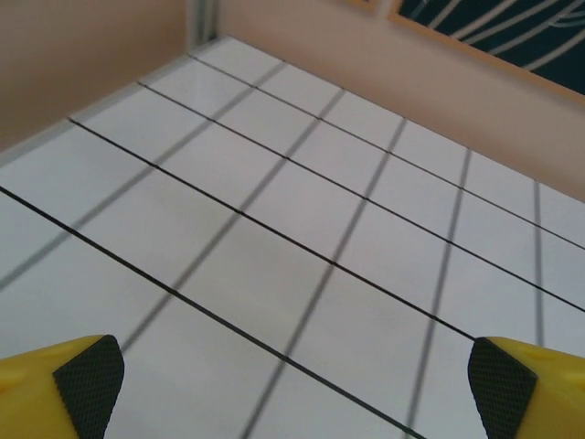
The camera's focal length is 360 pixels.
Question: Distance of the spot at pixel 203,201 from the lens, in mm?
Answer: The spot at pixel 203,201 sits about 342 mm away.

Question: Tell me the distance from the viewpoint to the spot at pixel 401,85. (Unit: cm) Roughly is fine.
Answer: Maybe 52 cm.

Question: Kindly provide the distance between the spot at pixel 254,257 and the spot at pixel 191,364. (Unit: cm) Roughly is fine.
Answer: Roughly 10 cm in a straight line.

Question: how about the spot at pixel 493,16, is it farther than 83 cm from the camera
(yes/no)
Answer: no

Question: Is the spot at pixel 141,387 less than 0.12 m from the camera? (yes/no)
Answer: no

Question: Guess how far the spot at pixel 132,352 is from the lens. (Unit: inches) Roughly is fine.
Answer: It's about 10 in away.

